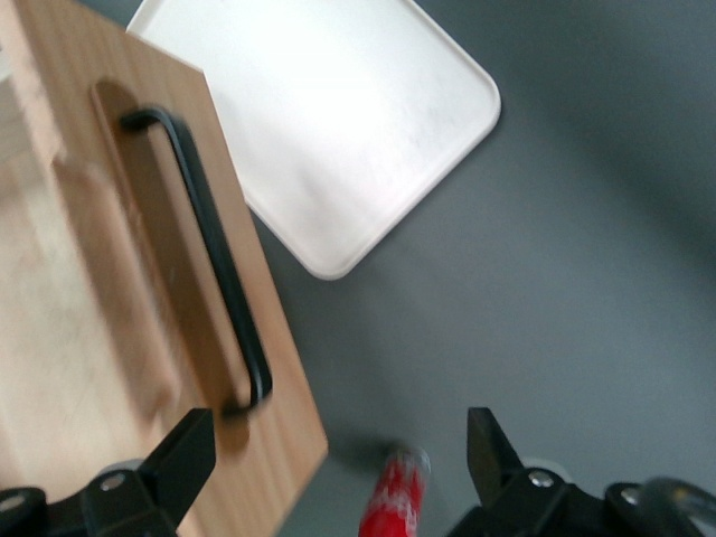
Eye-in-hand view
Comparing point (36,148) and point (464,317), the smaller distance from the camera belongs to point (36,148).
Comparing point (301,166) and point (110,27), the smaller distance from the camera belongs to point (110,27).
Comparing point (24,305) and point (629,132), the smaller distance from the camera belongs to point (24,305).
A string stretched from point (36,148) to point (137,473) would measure 0.144 m.
